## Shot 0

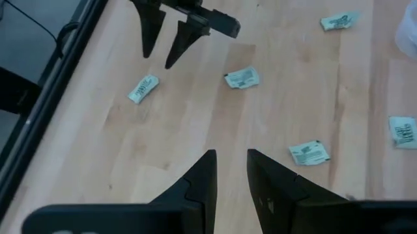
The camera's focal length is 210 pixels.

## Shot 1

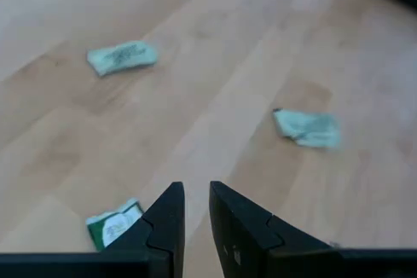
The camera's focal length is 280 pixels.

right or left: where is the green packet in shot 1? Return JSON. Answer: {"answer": "left"}
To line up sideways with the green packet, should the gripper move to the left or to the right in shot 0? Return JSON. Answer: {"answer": "right"}
